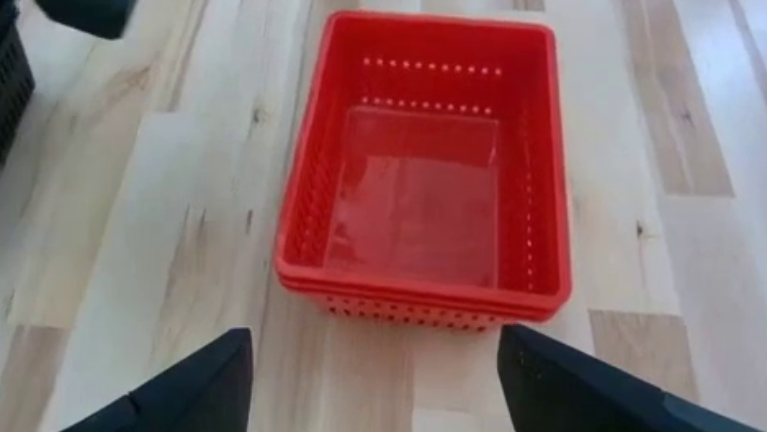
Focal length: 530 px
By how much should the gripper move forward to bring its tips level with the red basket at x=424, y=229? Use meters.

0.182 m

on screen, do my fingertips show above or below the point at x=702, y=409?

above

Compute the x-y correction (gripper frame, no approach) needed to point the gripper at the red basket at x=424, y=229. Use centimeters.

right: 4.3 cm, down: 2.9 cm

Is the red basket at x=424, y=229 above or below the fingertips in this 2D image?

above

